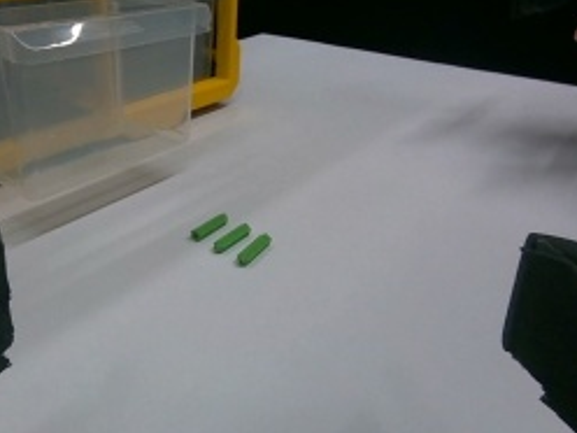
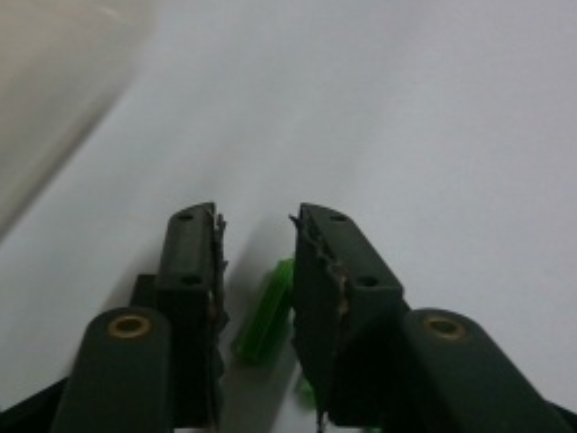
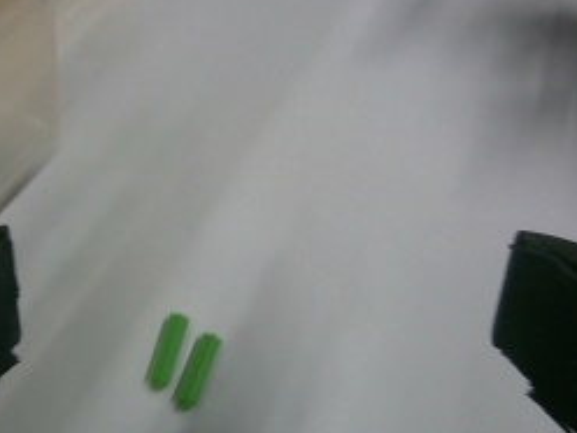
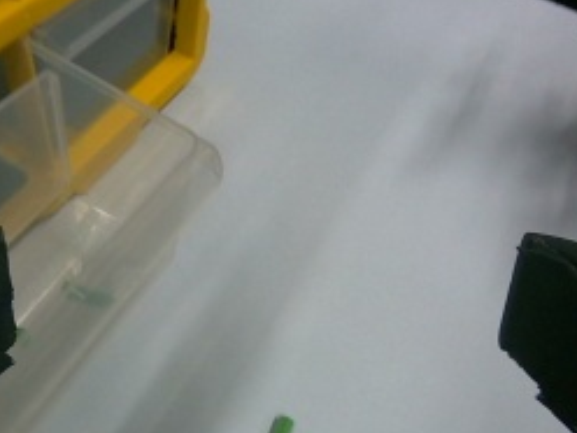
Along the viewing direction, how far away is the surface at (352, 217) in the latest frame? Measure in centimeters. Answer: 30.7
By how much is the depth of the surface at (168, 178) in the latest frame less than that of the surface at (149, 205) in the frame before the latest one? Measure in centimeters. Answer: 3.1
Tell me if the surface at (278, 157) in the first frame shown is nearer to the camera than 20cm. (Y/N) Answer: N
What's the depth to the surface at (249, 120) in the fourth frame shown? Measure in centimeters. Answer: 33.2
